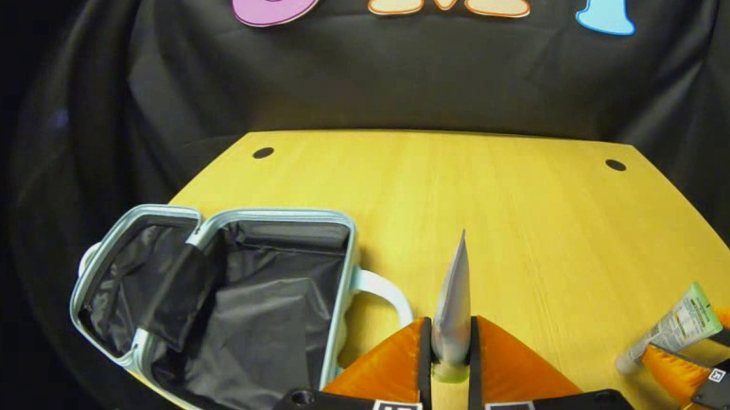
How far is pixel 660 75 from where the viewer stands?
1.391ft

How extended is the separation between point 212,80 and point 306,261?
681 mm

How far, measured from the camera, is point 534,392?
0.215 ft

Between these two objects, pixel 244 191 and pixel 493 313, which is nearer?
pixel 493 313

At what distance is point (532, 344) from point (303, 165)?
560mm

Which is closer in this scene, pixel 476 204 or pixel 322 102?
pixel 476 204

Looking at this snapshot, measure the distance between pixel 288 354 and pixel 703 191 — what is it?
1.084 m

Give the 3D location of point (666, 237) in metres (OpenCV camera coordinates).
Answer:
(0.485, 0.069, 0.311)

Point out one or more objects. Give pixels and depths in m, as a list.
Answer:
- worktop (513, 213): 0.433 m

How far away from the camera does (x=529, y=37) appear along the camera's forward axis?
49.3 cm

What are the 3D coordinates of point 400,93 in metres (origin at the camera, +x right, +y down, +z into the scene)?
(0.071, -0.296, 0.668)

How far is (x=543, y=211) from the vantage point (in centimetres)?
42.4

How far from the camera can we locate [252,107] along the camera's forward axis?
76.5 cm

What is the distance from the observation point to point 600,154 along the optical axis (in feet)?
1.820

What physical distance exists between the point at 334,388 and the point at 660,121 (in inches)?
38.85

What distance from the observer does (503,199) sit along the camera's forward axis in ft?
1.518

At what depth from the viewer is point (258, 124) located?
0.804 meters

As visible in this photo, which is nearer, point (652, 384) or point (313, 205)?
point (652, 384)
